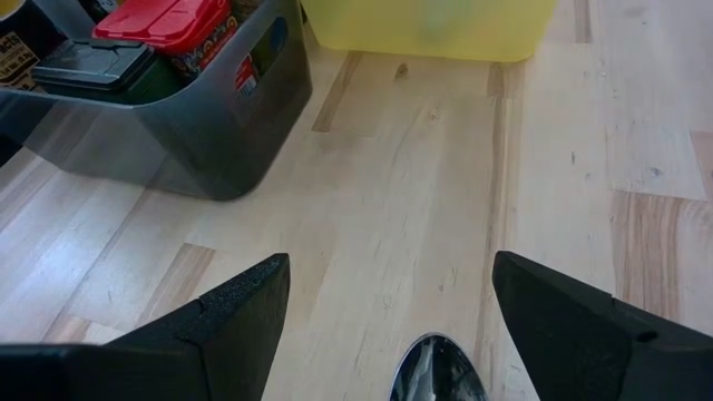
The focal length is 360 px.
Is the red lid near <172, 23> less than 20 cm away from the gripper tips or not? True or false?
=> true
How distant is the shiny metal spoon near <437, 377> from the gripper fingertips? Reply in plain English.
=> Straight-line range from the fingertips to the shiny metal spoon near <437, 377>: 50 mm.
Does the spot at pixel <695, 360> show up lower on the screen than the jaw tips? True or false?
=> True.
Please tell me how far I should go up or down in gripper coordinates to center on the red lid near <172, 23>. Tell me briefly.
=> Move 79 mm up.
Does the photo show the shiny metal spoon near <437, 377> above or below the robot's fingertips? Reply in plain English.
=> In the photo, the shiny metal spoon near <437, 377> is below the robot's fingertips.
